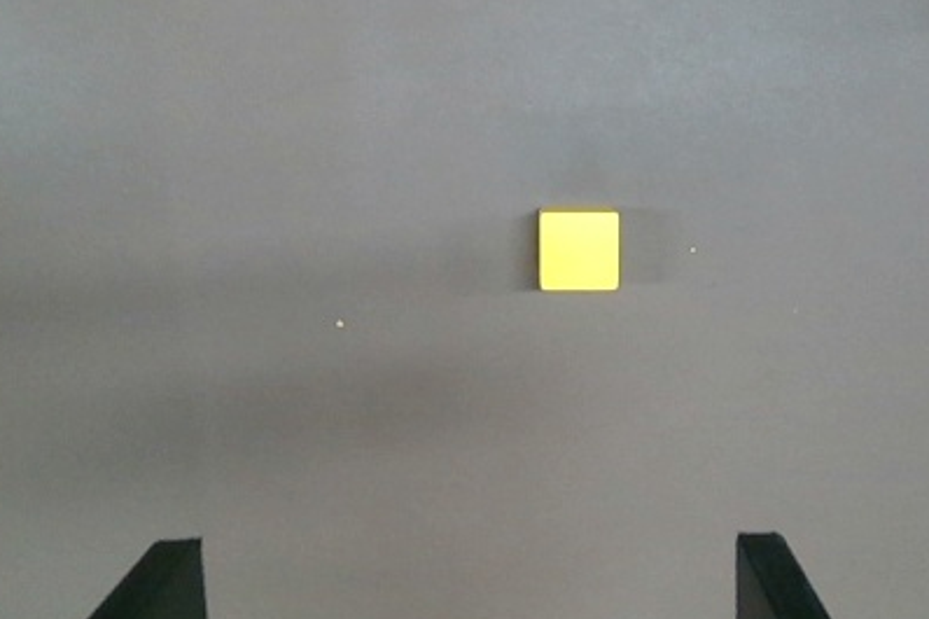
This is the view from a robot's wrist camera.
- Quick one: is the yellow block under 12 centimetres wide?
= Yes.
